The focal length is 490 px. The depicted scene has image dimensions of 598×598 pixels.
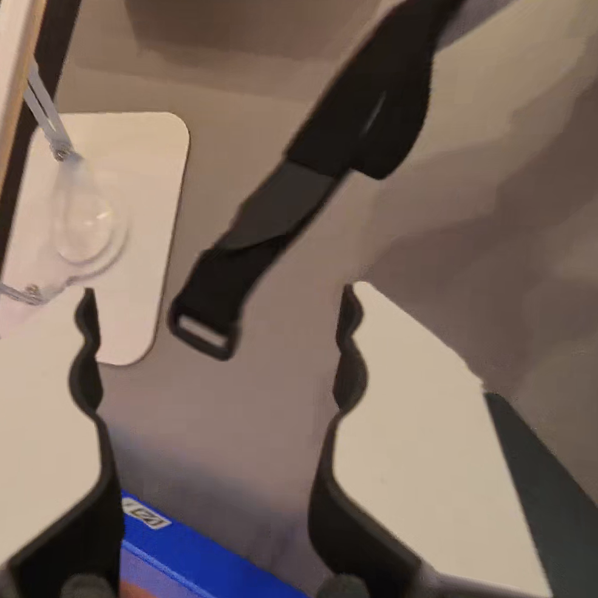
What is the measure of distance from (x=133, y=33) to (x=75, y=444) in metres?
0.489

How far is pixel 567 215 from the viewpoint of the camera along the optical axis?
14.33 inches

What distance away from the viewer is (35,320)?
10.0 centimetres

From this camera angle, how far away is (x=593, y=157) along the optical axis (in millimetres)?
369

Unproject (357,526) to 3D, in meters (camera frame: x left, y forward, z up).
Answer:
(-0.007, 0.067, -0.031)

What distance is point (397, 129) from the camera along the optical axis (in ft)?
0.592

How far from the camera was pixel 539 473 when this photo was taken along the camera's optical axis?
0.079 meters

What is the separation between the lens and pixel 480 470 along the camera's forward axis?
0.256ft

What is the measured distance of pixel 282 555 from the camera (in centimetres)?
34.4

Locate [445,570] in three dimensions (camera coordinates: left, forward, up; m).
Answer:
(-0.017, 0.063, -0.034)

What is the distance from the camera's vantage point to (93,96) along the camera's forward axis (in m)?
0.452

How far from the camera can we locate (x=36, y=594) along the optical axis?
5.8 centimetres

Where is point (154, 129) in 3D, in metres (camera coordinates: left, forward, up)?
(0.133, 0.429, 0.151)
